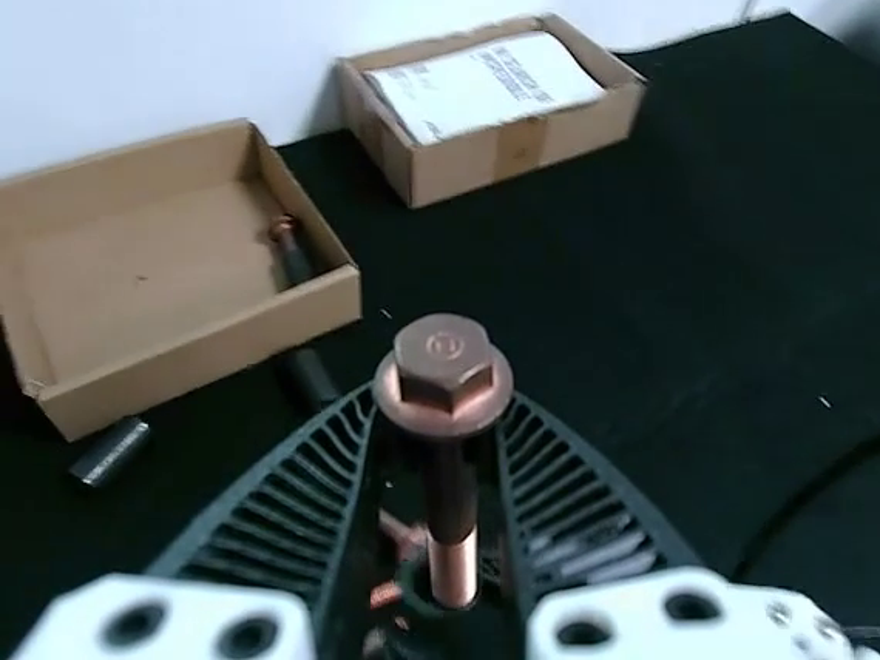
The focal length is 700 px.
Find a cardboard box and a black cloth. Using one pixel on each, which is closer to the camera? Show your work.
Cardboard box: at (142, 293), depth ≈ 27.7 cm
Black cloth: at (738, 293), depth ≈ 37.6 cm
Comparison: 27.7 < 37.6
Closer to the camera: cardboard box
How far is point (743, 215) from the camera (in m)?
0.416
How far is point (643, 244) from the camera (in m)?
0.388
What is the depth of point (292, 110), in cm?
38.1
